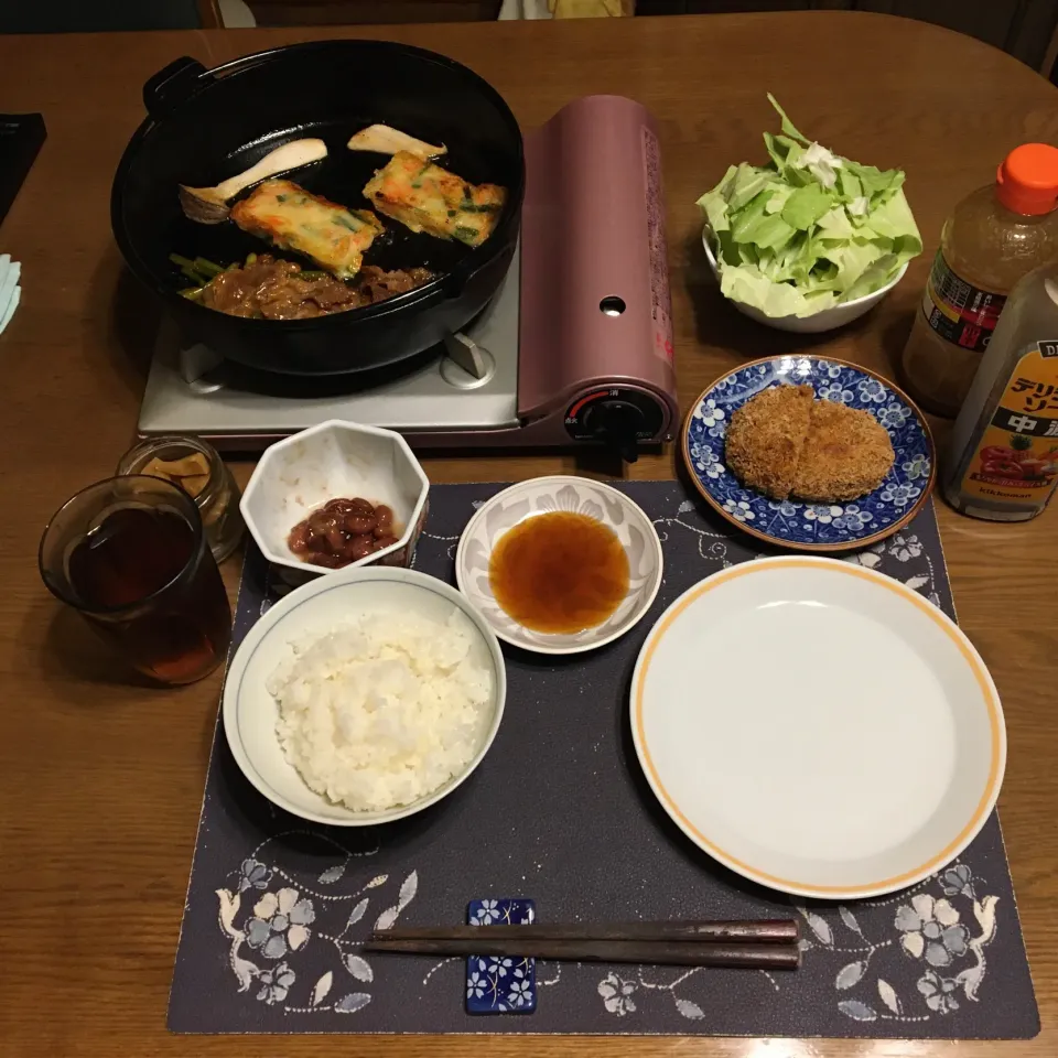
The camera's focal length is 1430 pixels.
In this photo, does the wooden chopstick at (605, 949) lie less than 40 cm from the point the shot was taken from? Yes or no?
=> No
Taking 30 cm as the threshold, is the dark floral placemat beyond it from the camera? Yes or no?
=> Yes
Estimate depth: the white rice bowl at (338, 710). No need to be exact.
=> 73 cm
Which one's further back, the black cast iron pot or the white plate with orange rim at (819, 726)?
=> The black cast iron pot
